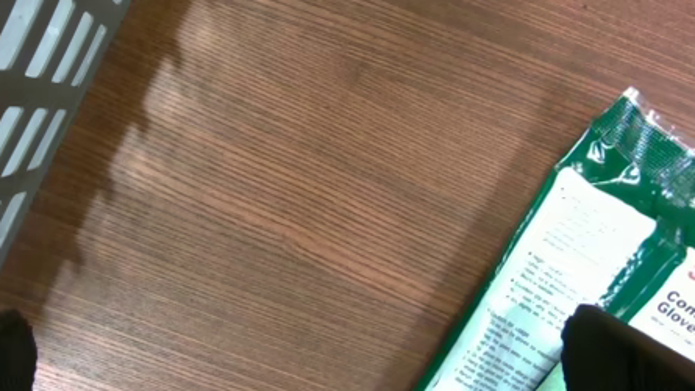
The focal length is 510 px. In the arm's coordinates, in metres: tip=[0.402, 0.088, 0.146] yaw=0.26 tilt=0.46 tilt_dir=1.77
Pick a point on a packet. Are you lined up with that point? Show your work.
Packet: at (650, 240)
Going straight down, the gripper lands at: (289, 227)
Gap right in the image ≈ 0.176 m
Gap up in the image ≈ -0.003 m
Image right, in the arm's axes = (cos(yaw), sin(yaw)) = (cos(0.26), sin(0.26)) = (0.966, 0.257)
Image up, in the arm's axes = (-sin(yaw), cos(yaw)) = (-0.257, 0.966)
Move = gap right × image right + gap up × image up = 0.176 × (0.966, 0.257) + (-0.003) × (-0.257, 0.966) = (0.171, 0.042) m
Goal = tip + move = (0.402, 0.088) + (0.171, 0.042) = (0.573, 0.130) m
Length of the move = √(0.171² + 0.042²) = 0.176 m
Lined up (within 0.02 m)? 0.176 ≥ 0.02, so no
